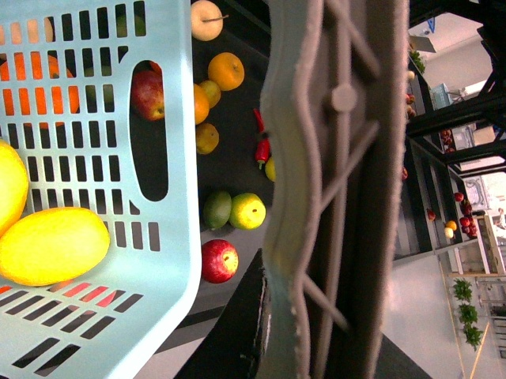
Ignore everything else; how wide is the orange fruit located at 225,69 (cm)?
7.7 cm

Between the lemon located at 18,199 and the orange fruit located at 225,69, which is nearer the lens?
the lemon

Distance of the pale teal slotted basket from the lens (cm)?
19.3 cm

